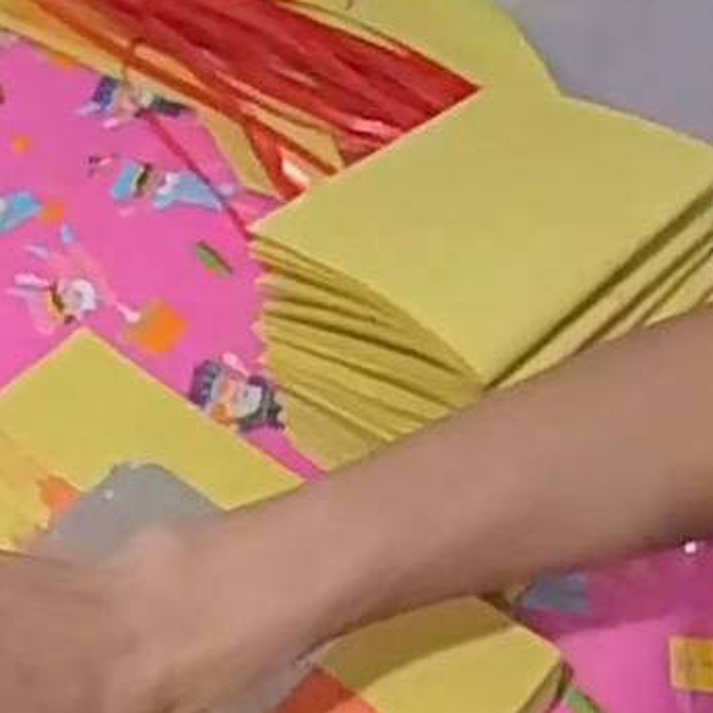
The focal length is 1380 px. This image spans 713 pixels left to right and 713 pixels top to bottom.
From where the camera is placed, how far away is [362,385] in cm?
51.6

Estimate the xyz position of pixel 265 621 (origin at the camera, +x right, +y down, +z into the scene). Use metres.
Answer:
(-0.025, 0.070, 0.377)

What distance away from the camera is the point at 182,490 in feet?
1.689

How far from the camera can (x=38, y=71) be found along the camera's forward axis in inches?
28.79

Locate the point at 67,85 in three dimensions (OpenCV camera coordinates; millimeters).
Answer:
(-155, -145, 723)

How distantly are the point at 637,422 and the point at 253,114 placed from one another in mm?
361

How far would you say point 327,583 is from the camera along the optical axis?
0.381 metres

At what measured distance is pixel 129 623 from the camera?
37.0 centimetres

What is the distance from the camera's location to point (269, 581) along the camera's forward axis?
0.376 metres

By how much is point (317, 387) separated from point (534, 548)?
0.157 meters

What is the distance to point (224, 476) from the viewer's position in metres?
0.525

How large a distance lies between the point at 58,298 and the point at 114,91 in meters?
0.153

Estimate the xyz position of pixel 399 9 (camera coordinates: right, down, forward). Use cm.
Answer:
(2.3, -18.2, 71.2)

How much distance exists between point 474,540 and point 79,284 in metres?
0.295

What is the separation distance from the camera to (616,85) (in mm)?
679

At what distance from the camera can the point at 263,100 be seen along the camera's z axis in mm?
706
